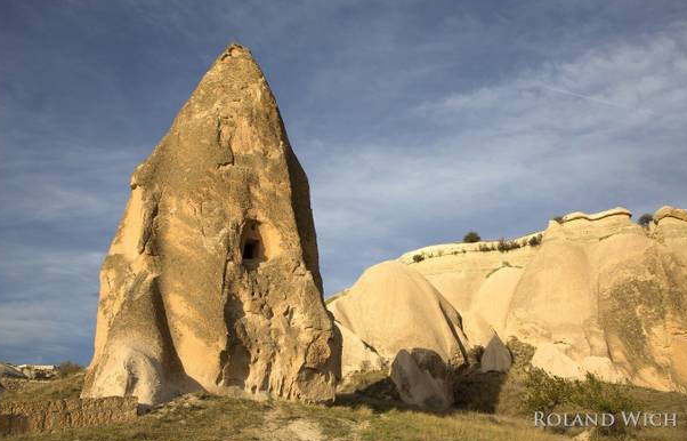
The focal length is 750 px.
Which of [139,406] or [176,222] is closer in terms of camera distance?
[139,406]

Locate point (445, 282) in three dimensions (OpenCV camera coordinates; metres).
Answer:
(5.39, 3.28, 39.70)

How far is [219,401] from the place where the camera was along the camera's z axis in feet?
43.7

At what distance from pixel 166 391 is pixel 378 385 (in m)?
12.9

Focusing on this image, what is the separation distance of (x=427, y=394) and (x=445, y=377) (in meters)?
1.77

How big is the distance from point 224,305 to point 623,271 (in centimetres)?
1898

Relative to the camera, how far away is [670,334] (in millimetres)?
25731

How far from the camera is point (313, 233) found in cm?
1692

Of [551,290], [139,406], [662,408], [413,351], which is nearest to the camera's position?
[139,406]

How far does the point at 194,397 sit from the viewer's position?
1322cm

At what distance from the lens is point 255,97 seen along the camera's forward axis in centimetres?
1669

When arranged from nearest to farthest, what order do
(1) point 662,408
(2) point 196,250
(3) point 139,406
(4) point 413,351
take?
(3) point 139,406 → (2) point 196,250 → (1) point 662,408 → (4) point 413,351

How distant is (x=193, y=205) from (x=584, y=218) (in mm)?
22866

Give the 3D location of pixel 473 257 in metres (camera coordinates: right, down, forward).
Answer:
(7.09, 2.03, 41.16)

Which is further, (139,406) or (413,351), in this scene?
(413,351)

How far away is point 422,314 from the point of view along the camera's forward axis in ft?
100

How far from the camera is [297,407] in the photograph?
13925 mm

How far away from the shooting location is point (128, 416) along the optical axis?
11728mm

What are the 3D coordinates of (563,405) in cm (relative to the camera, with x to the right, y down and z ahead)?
(561, 471, 1922)

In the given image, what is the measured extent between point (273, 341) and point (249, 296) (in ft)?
3.24

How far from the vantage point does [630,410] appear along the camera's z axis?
16.2 metres

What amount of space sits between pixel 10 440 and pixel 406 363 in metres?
14.8

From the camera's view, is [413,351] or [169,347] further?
[413,351]
